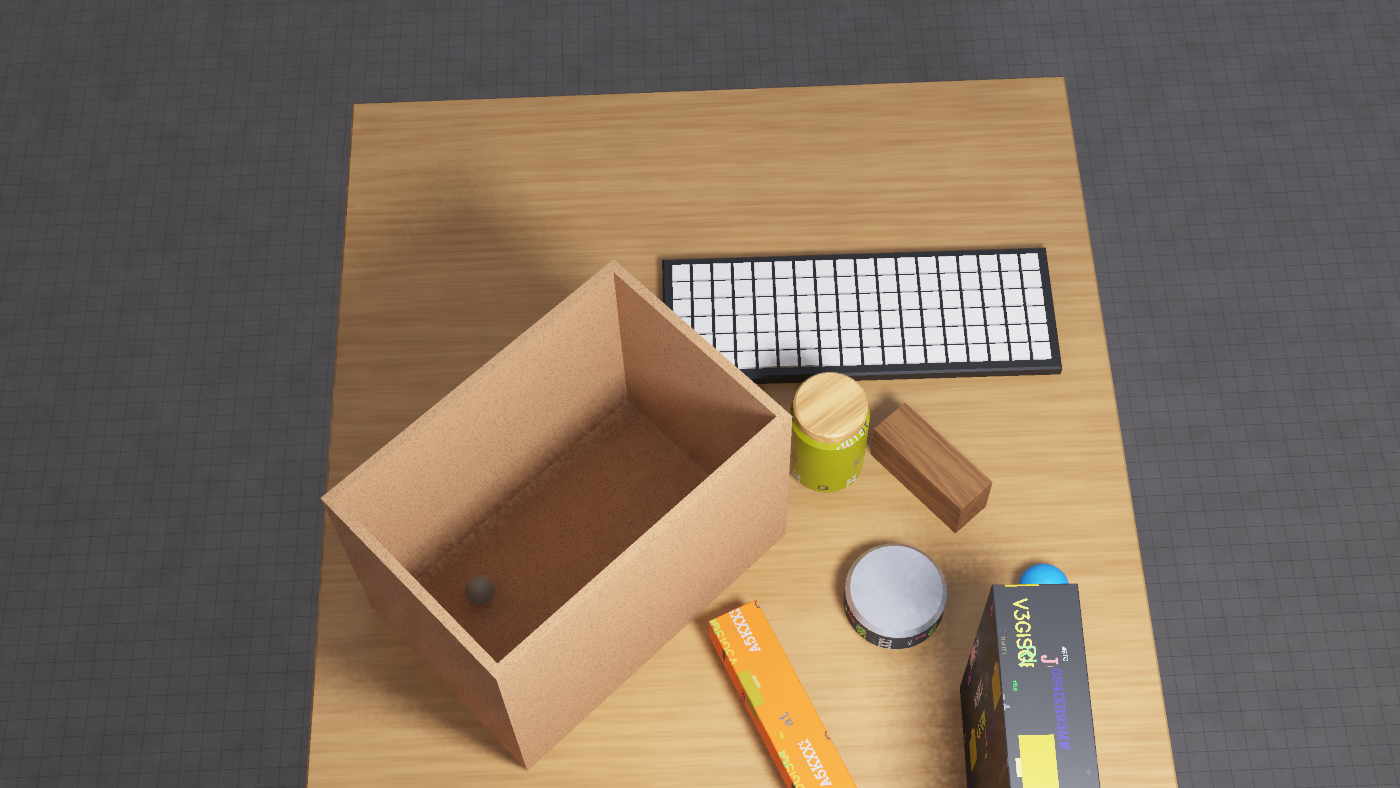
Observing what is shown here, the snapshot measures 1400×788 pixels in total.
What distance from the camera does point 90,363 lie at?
2748mm

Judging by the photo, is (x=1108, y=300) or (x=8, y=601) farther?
(x=1108, y=300)

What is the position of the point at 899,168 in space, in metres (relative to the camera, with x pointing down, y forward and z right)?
(-0.218, 1.783, 0.193)

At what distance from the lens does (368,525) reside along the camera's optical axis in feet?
4.760

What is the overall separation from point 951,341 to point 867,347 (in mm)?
76

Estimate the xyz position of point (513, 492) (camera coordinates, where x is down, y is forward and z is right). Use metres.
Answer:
(0.086, 1.613, -0.163)

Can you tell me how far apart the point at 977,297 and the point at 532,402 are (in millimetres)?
438

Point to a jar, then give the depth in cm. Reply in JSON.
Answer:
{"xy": [828, 432], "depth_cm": 152.7}

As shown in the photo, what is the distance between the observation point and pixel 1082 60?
2983 millimetres

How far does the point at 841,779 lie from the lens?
4.787 feet

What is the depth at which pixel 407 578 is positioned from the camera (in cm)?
135.1

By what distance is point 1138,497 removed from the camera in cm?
261.3

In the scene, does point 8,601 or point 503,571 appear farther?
point 8,601

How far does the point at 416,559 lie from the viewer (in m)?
1.557

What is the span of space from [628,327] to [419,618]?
302 mm

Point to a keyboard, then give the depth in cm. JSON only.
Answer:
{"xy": [873, 313], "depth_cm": 168.6}

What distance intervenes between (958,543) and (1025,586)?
260mm

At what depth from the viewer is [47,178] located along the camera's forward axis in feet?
9.544

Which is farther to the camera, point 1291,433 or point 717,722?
point 1291,433
